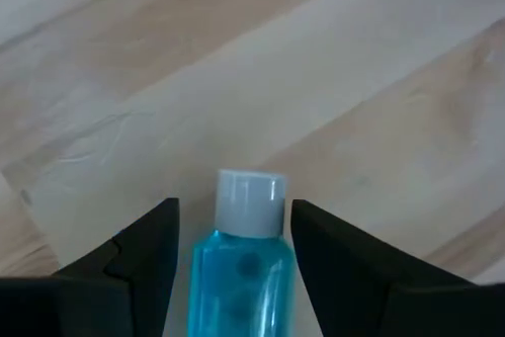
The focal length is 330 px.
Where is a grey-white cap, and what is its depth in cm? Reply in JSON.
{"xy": [250, 199], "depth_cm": 9.8}
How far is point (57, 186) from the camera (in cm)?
11.2
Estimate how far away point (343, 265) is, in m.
0.072
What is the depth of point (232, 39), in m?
0.117
